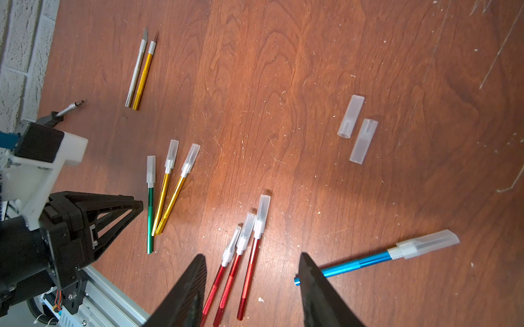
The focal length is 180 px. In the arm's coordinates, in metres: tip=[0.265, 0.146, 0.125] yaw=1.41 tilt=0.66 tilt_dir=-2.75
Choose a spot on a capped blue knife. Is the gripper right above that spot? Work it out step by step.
Capped blue knife: at (360, 262)
Where the gripper would land: (294, 219)
Error right in the image ≈ 0.063 m
Error up in the image ≈ -0.030 m
Image right, in the arm's axes = (cos(yaw), sin(yaw)) = (cos(1.41), sin(1.41)) = (0.160, 0.987)
Image up, in the arm's axes = (-sin(yaw), cos(yaw)) = (-0.987, 0.160)
Move = error right × image right + error up × image up = 0.063 × (0.160, 0.987) + (-0.030) × (-0.987, 0.160) = (0.040, 0.057) m
Goal = tip + move = (0.265, 0.146) + (0.040, 0.057) = (0.305, 0.203) m
Distance to move = √(0.040² + 0.057²) = 0.070 m
Lined up (within 0.02 m)? 0.070 ≥ 0.02, so no
